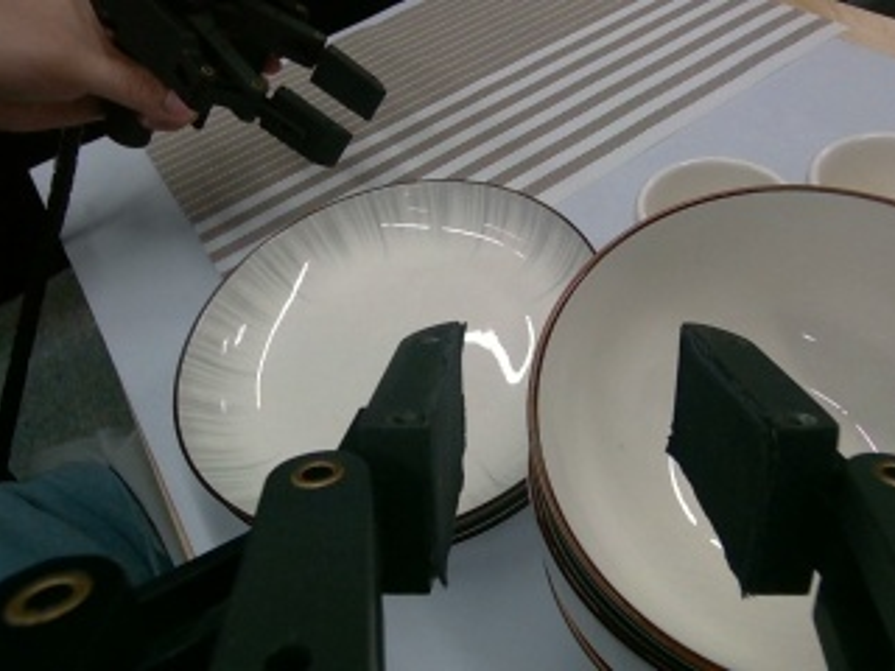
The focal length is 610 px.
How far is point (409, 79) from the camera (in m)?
0.464
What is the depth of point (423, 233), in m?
0.312
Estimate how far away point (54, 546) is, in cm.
25.7
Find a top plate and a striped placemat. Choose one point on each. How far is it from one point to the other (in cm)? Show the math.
Top plate: at (420, 255), depth ≈ 31.2 cm
Striped placemat: at (541, 88), depth ≈ 43.2 cm
Difference across the image ≈ 15.1 cm
Depth difference = 43.2 - 31.2 = 12.0 cm
Straight-line distance = √(difference across the image² + depth difference²) = √(15.1² + 12.0²) = 19.3 cm
